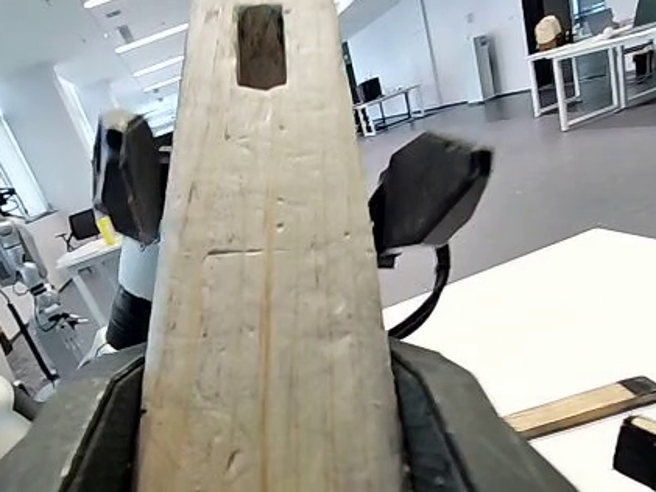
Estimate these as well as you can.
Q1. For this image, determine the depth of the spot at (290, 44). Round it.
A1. around 5 in

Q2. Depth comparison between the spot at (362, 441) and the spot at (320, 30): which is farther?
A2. the spot at (320, 30)

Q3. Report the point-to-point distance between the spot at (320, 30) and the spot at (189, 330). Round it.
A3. around 3 in

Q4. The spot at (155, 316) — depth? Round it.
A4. around 3 in

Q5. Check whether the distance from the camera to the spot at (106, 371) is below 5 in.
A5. yes

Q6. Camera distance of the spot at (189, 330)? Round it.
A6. around 3 in

